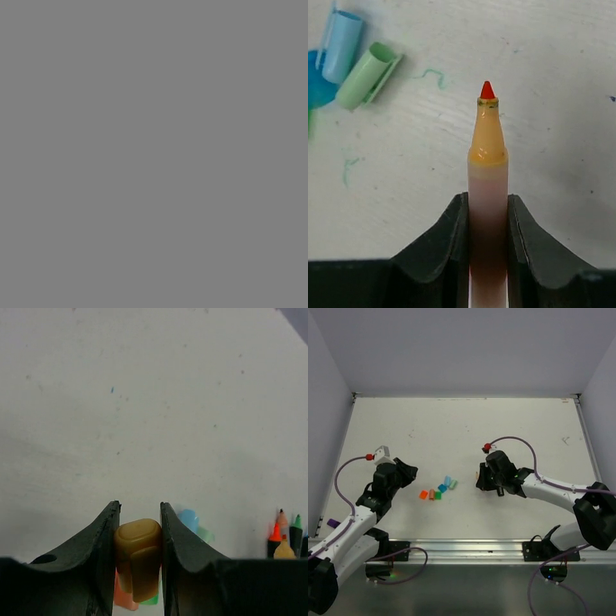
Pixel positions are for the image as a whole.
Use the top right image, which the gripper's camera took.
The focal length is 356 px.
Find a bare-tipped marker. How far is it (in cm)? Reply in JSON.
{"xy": [487, 184], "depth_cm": 11.7}
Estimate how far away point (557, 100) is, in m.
0.178
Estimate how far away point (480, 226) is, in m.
0.120
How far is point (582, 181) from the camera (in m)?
0.182
